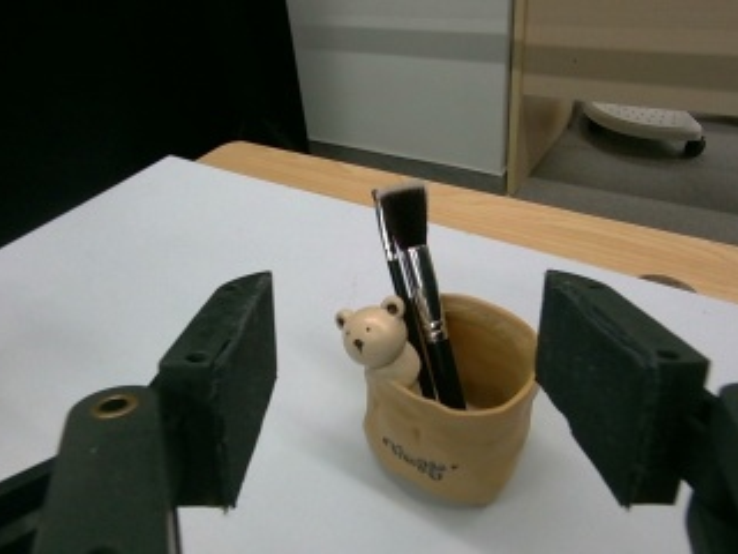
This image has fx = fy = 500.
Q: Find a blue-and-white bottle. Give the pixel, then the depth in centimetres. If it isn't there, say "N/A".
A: N/A
